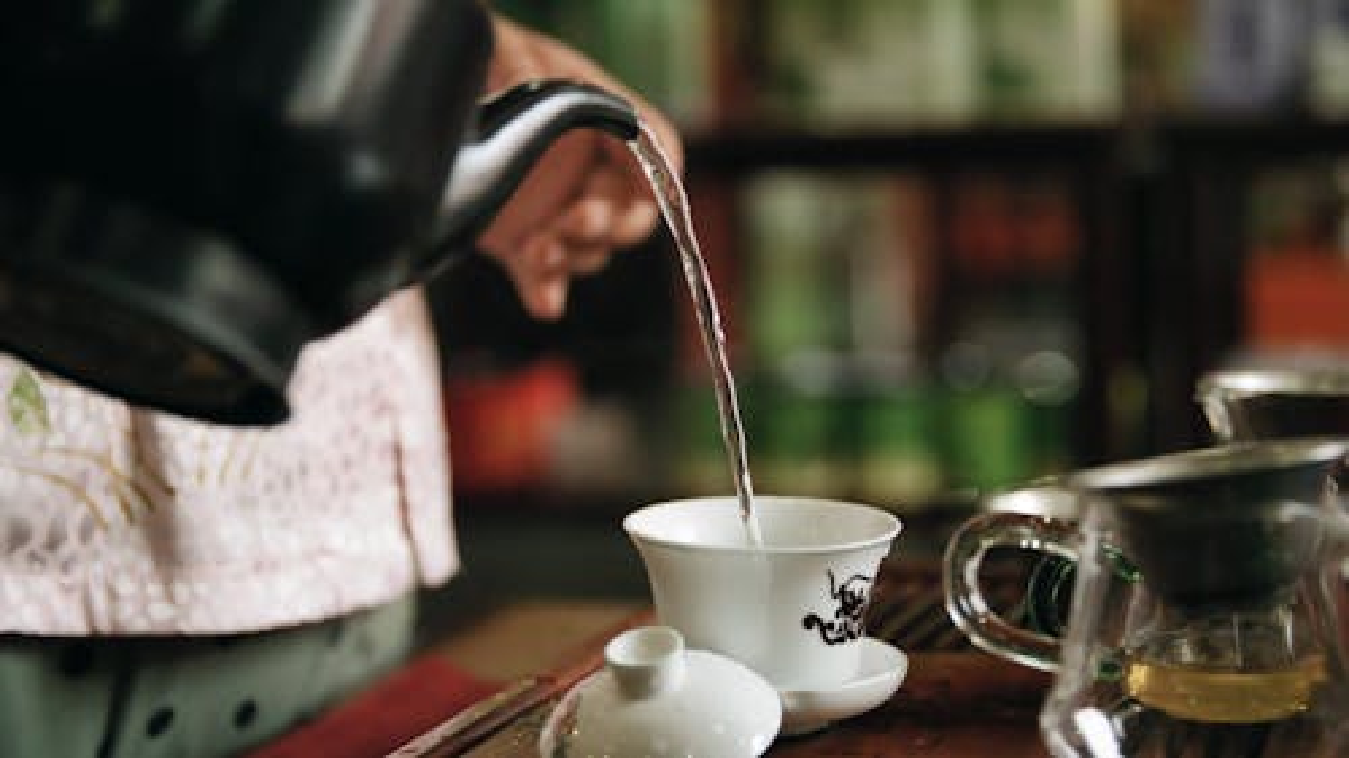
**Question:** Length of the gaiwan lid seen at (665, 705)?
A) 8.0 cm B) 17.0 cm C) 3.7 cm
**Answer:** A)

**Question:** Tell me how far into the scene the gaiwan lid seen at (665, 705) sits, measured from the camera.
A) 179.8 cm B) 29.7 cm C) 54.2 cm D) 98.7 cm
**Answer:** D)

